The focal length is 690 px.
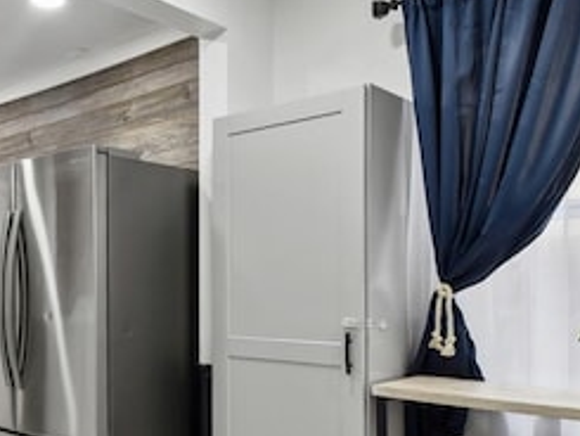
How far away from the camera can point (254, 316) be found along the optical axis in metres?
2.77

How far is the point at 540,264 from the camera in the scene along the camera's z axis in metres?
2.77

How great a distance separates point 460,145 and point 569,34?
47cm

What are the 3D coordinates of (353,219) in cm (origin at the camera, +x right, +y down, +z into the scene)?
(20, 2, 256)

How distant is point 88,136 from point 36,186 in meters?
1.39

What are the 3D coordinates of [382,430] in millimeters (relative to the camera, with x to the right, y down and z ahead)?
(314, 751, 2495)

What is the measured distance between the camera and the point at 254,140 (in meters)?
2.82

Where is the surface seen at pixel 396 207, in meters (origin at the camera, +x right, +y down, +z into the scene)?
(0.36, -0.02, 2.72)

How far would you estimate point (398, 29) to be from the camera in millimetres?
3203

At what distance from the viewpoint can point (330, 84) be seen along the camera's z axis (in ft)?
11.1

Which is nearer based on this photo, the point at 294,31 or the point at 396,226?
the point at 396,226

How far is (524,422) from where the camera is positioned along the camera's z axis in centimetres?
271

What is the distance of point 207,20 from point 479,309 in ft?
5.45

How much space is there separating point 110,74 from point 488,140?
2275 millimetres

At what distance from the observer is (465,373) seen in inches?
107

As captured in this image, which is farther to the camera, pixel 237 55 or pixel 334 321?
pixel 237 55

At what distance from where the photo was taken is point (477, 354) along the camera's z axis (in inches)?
110

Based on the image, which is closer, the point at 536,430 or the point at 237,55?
the point at 536,430

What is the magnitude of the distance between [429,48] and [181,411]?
1.77 m

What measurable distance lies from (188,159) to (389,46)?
3.51ft

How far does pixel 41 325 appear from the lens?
109 inches
